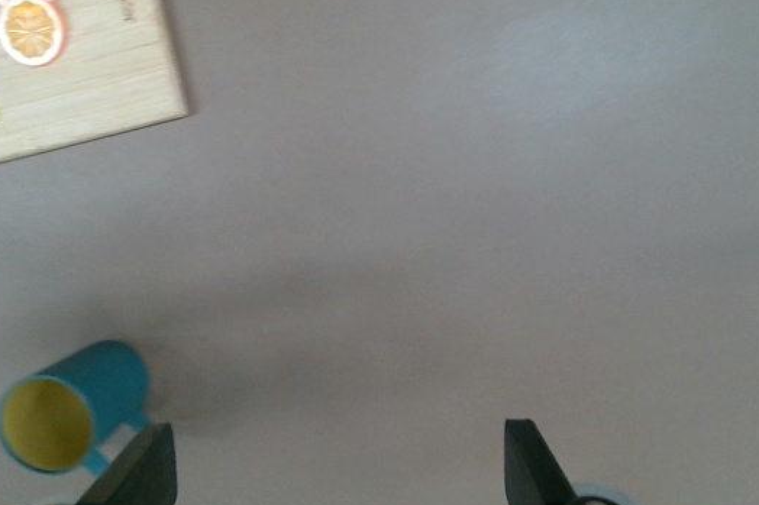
Robot, how far are your fingertips from the cup? Tell me briefly.
=> Distance is 0.441 metres.
